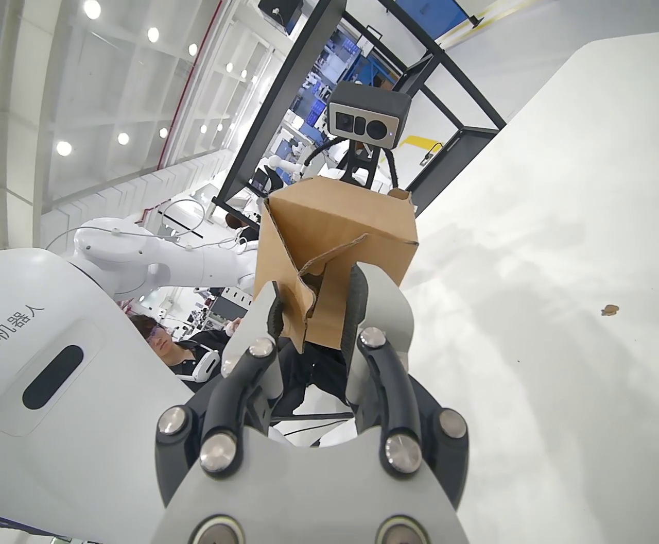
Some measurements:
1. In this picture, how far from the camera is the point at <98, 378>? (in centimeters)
approximately 26.2 centimeters
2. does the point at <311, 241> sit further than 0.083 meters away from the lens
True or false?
true
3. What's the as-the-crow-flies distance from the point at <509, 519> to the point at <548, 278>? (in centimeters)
approximately 23.7 centimeters
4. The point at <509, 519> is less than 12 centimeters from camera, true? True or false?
false
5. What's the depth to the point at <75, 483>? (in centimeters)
approximately 21.7 centimeters
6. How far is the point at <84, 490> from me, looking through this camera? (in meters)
approximately 0.224 meters
